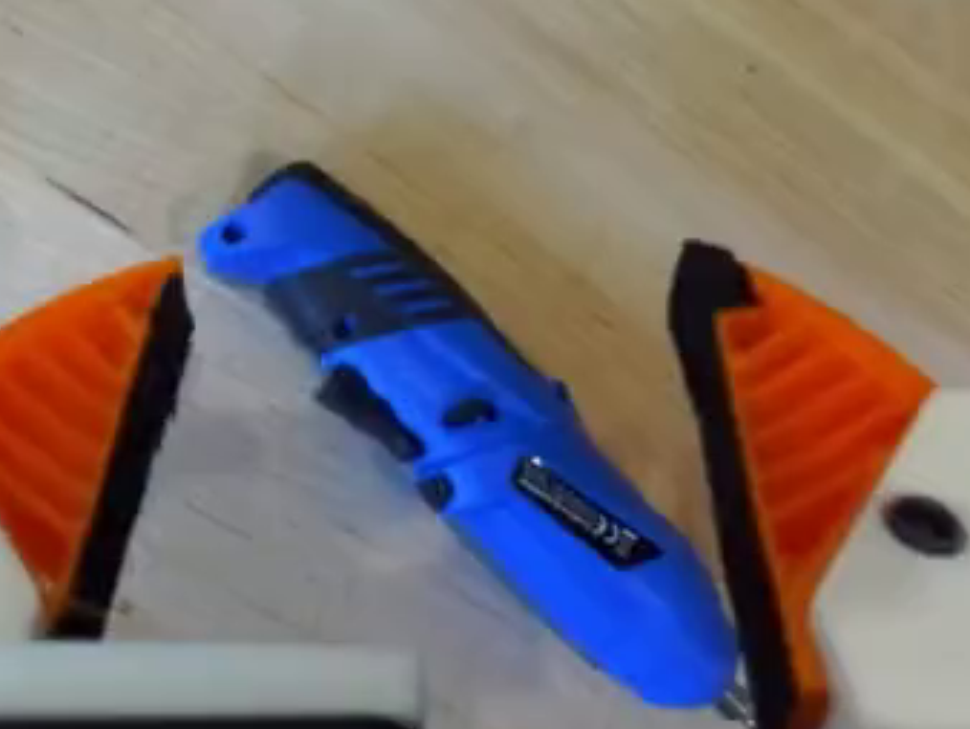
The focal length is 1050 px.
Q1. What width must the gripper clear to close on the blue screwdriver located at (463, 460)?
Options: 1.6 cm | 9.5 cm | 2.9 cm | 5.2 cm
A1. 5.2 cm

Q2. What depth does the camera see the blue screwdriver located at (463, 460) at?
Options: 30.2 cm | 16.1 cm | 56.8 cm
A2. 30.2 cm

